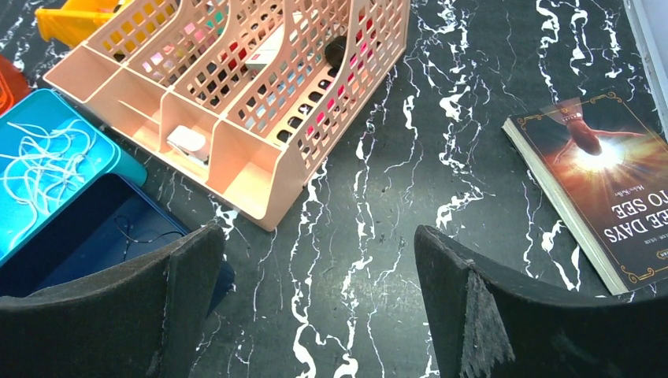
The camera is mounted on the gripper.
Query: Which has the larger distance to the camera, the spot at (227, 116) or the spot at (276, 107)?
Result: Comparing the spot at (276, 107) and the spot at (227, 116), the more distant object is the spot at (276, 107).
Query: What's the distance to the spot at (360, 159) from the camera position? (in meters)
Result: The camera's distance to the spot at (360, 159) comes out to 0.413 m.
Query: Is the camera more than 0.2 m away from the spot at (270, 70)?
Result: yes
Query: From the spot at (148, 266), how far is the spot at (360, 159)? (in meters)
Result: Straight-line distance, the spot at (148, 266) to the spot at (360, 159): 0.336 m.
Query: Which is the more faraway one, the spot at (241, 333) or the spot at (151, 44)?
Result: In this photo, of the spot at (241, 333) and the spot at (151, 44), the more distant one is the spot at (151, 44).
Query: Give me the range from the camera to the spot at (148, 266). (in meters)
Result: The z-distance from the camera to the spot at (148, 266) is 0.093 m.
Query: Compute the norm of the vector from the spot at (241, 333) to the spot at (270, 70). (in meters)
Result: Between the spot at (241, 333) and the spot at (270, 70), the distance is 0.282 m.
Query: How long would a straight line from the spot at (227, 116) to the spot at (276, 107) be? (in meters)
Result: The distance of the spot at (227, 116) from the spot at (276, 107) is about 0.089 m.
